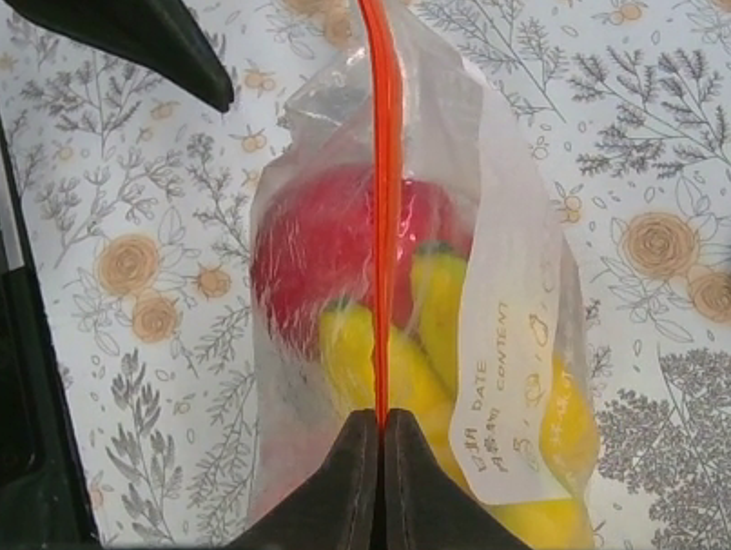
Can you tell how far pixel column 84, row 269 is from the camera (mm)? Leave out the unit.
433
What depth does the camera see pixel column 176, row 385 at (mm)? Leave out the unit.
393
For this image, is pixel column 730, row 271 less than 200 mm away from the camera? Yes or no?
no
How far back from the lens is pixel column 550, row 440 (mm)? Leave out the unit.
190
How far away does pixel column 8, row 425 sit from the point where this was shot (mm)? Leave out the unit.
395
